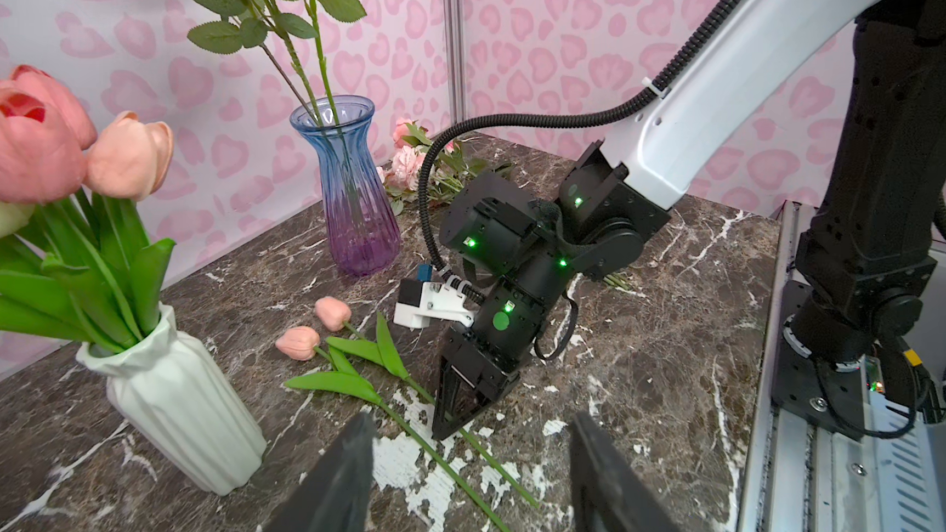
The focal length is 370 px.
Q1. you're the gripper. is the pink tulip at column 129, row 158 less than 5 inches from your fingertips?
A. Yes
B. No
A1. B. No

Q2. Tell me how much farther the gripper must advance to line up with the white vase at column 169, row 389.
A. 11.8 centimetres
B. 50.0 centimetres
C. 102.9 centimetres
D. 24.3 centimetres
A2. A. 11.8 centimetres

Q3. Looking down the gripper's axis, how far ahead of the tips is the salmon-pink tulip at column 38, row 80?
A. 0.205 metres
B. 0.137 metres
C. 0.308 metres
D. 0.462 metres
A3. B. 0.137 metres

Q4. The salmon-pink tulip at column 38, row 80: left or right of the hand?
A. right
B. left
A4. B. left

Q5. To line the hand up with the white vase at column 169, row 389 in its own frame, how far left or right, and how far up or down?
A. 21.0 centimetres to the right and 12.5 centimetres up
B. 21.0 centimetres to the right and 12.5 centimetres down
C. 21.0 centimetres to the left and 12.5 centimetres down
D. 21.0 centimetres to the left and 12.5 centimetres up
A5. C. 21.0 centimetres to the left and 12.5 centimetres down

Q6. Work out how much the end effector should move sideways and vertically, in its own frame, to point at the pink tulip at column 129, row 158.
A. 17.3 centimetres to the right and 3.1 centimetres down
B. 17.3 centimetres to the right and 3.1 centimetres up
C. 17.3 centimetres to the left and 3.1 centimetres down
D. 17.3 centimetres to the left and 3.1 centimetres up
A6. D. 17.3 centimetres to the left and 3.1 centimetres up

